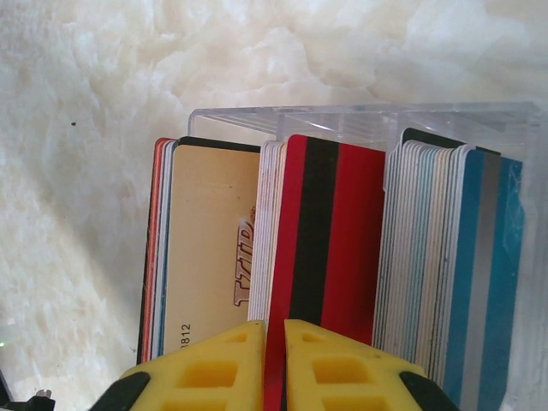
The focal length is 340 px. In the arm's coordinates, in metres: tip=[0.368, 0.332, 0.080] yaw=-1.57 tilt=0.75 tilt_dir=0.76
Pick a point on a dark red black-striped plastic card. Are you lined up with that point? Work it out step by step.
Dark red black-striped plastic card: pixel (334, 240)
Going straight down, the gripper lands at: (356, 295)
Offset right in the picture: about 0.014 m, after correcting for the viewing angle (in raw pixels, the point is left of the landing spot)
Offset up in the picture: about 0.027 m
Picture right, in the arm's axes = (cos(yaw), sin(yaw)) = (cos(-1.57), sin(-1.57)) = (0.001, -1.000)
Picture up, in the arm's axes = (-sin(yaw), cos(yaw)) = (1.000, 0.001)
Move = offset right * picture right + offset up * picture up = 0.014 * (0.001, -1.000) + 0.027 * (1.000, 0.001) = (0.027, -0.014) m
Target = tip + move = (0.368, 0.332) + (0.027, -0.014) = (0.395, 0.318) m
Distance to move = sqrt(0.027^2 + (-0.014)^2) = 0.030 m
Lined up (within 0.02 m)? 0.030 >= 0.02, so no
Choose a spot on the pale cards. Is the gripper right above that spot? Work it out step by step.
Pale cards: pixel (274, 215)
Going straight down, the gripper lands at: (356, 295)
Offset right in the picture: about 0.001 m
Offset up in the picture: about 0.034 m
Picture right, in the arm's axes = (cos(yaw), sin(yaw)) = (cos(-1.57), sin(-1.57)) = (0.001, -1.000)
Picture up, in the arm's axes = (-sin(yaw), cos(yaw)) = (1.000, 0.001)
Move = offset right * picture right + offset up * picture up = 0.001 * (0.001, -1.000) + 0.034 * (1.000, 0.001) = (0.034, -0.001) m
Target = tip + move = (0.368, 0.332) + (0.034, -0.001) = (0.402, 0.331) m
Distance to move = sqrt(0.034^2 + (-0.001)^2) = 0.034 m
Lined up (within 0.02 m)? 0.034 >= 0.02, so no
